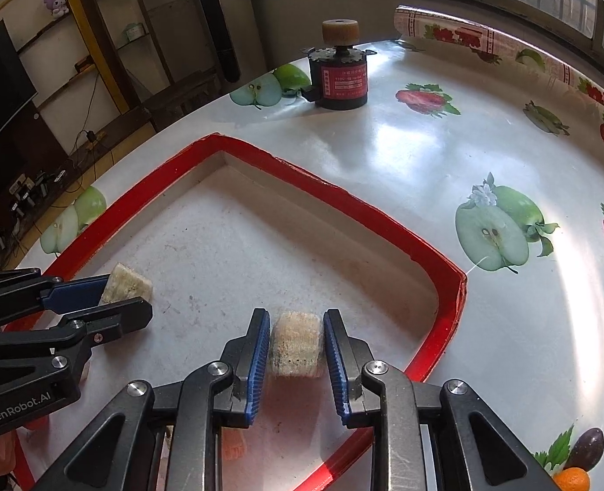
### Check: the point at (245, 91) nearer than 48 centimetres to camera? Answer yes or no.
yes

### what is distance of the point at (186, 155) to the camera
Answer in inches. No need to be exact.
7 inches

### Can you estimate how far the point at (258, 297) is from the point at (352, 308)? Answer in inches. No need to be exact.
2 inches

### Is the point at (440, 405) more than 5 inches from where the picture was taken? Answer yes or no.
no

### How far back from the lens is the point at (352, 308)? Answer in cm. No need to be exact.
13 centimetres

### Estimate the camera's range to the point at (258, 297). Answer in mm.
142 millimetres

